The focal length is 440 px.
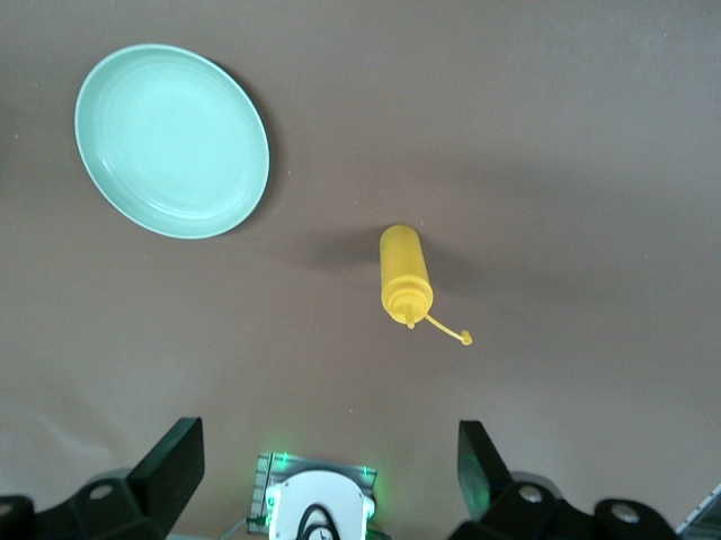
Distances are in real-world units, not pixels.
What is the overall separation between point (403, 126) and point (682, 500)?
0.803 metres

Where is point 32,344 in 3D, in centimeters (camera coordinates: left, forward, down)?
(46.2, 60.3, 10.2)

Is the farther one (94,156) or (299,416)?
(299,416)

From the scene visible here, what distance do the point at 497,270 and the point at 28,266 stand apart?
1.929 ft

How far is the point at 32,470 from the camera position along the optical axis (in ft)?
2.378

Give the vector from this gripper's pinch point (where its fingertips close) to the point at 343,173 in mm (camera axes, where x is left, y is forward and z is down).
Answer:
(12, 322, -169)

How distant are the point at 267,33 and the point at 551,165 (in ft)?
1.072

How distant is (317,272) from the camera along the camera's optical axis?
1.788 feet

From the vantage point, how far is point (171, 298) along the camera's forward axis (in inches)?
22.25

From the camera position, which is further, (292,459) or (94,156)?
(292,459)

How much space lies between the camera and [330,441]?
2.255 feet

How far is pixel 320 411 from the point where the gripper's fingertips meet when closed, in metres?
0.517

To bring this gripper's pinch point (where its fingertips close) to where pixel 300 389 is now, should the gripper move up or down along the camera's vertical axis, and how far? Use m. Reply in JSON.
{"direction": "down", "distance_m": 0.113}

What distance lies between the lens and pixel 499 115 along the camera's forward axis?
0.454 metres

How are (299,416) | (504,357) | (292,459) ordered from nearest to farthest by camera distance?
(504,357) < (299,416) < (292,459)

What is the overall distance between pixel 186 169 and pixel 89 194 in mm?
125

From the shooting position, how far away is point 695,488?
28.93 inches

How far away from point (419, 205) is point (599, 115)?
8.23 inches

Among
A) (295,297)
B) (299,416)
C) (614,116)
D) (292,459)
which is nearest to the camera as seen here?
(614,116)

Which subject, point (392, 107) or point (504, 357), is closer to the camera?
point (392, 107)

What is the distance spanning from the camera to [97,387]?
25.14 inches

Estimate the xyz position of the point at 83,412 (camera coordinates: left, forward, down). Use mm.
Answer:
(428, 662, 216)

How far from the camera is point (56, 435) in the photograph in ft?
2.250

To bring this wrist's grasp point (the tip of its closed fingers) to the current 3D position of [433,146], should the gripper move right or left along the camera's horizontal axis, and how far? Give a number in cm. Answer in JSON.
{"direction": "right", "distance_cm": 8.6}

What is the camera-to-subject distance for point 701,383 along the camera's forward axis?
626mm

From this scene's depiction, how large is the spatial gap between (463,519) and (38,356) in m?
0.737

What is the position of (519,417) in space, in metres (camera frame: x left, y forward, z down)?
(-0.238, 0.659, 0.222)
